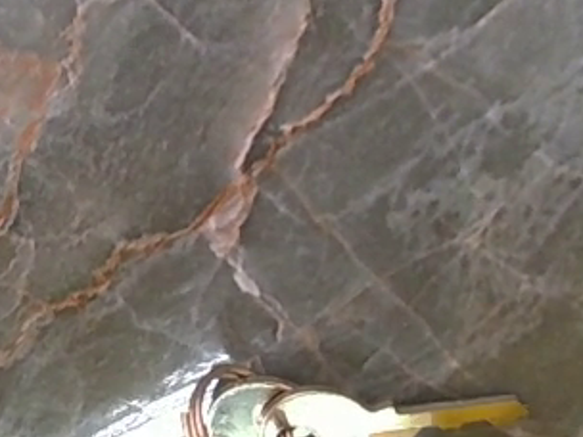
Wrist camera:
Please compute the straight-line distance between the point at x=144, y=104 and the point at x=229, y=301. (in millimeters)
~25 mm
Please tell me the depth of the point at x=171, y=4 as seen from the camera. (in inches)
~3.0 in
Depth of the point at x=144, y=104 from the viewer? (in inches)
~3.1 in
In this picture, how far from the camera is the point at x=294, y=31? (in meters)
~0.075 m
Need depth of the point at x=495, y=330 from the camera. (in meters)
~0.085 m
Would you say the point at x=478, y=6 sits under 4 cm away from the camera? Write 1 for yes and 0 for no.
0
